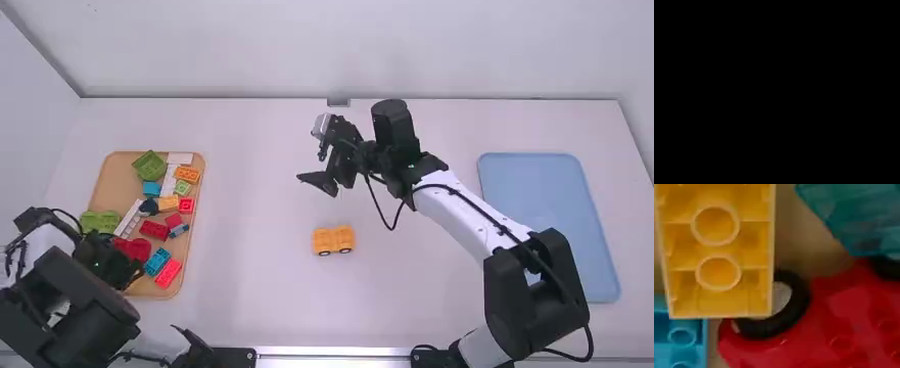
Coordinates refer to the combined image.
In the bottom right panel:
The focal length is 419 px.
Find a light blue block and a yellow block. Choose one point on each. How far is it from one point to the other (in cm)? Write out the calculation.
Light blue block: pixel (662, 364), depth ~ 15.1 cm
Yellow block: pixel (758, 245), depth ~ 12.4 cm
Offset in the image plane ~ 5.3 cm
Depth offset = 15.1 - 12.4 = 2.7 cm
Total distance = sqrt(offset in the image plane**2 + depth offset**2) = sqrt(5.3**2 + 2.7**2) = 5.9 cm
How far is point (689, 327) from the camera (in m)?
0.137
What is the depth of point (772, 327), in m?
0.133
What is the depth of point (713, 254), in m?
0.121
